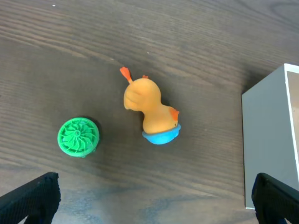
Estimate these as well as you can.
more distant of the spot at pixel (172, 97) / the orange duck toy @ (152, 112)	The spot at pixel (172, 97)
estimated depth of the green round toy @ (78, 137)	10 in
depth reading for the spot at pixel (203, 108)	13 in
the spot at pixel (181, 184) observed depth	11 in
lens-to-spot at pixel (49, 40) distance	13 in
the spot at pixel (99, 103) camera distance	12 in
